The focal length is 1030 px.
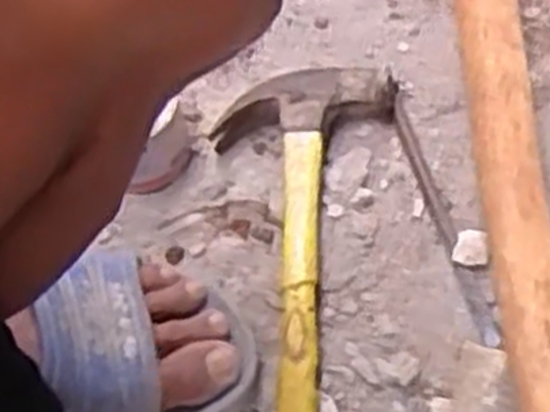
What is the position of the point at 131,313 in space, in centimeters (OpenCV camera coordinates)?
(-8.3, 6.2, 59.9)

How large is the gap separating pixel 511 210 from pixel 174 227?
21.7 cm

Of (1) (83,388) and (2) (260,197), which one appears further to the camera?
(2) (260,197)

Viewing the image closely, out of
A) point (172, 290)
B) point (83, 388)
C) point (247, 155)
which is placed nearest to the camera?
point (83, 388)

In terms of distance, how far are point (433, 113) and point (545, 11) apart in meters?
0.102

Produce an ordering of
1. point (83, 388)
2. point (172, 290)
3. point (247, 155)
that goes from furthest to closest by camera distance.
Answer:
point (247, 155)
point (172, 290)
point (83, 388)

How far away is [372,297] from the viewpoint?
2.024 ft

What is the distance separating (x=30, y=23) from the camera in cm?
24.9

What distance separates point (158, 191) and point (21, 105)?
405 mm

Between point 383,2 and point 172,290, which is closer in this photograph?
point 172,290

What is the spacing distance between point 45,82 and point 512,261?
344mm

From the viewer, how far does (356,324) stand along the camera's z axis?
2.015 feet

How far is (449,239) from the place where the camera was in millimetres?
620

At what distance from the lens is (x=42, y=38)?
0.822ft

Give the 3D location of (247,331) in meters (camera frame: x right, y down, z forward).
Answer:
(-0.017, 0.075, 0.617)

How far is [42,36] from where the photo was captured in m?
0.250

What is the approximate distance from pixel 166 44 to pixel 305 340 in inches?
14.13

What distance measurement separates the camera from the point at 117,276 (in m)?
0.613

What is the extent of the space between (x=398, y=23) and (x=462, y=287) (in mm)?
214

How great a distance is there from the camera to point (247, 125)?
69.1 centimetres

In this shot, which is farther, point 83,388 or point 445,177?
point 445,177

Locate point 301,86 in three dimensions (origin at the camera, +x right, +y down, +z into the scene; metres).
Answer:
(0.017, -0.076, 0.659)

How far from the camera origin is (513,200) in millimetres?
557
